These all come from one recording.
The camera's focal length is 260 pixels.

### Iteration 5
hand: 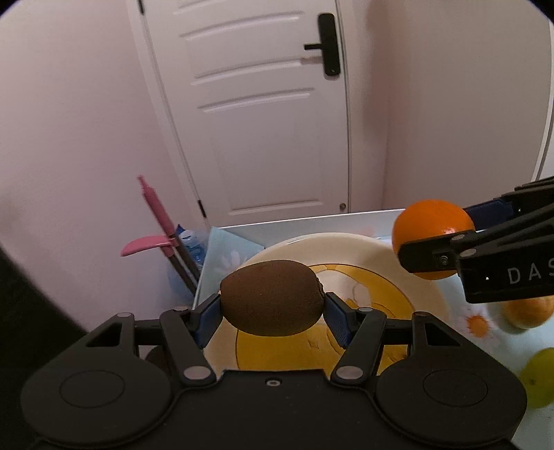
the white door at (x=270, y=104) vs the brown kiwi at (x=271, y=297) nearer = The brown kiwi.
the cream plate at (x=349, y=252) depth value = 253 mm.

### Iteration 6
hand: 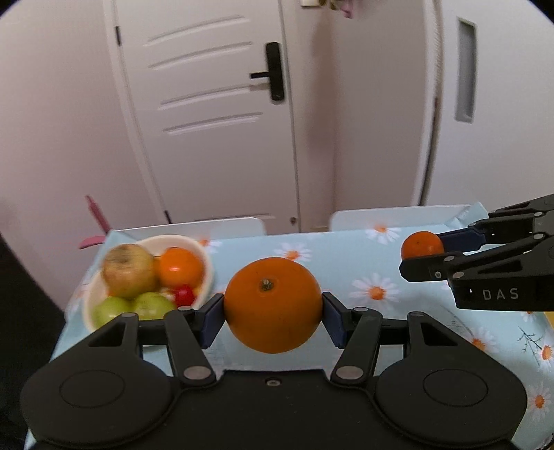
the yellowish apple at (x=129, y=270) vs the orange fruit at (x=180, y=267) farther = The orange fruit.
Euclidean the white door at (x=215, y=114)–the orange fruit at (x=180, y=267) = 993 mm.
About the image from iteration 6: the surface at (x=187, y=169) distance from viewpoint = 1246 mm.
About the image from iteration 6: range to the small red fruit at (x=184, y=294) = 291 mm.
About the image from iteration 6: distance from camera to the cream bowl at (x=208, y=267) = 324 mm.
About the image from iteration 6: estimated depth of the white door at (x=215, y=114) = 1072 mm.
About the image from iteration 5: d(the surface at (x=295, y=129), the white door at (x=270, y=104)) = 158 mm.
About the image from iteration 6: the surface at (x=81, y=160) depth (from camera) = 773 mm.
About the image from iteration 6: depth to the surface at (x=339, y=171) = 1129 mm.
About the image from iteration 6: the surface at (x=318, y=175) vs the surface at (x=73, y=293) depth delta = 560 mm.
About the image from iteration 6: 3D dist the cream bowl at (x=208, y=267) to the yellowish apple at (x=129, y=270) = 102 mm.
